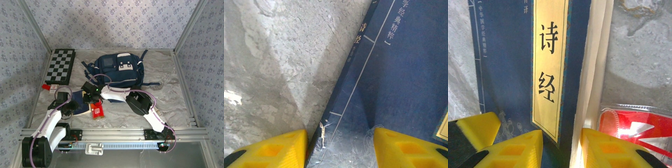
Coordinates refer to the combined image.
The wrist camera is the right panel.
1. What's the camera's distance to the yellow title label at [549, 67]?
Close to 8.7 cm.
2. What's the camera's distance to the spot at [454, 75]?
Close to 18.7 cm.
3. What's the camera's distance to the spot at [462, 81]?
Close to 18.0 cm.
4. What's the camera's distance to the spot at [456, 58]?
Close to 17.5 cm.
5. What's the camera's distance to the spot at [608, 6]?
Close to 8.1 cm.
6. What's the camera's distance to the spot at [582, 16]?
Close to 7.0 cm.
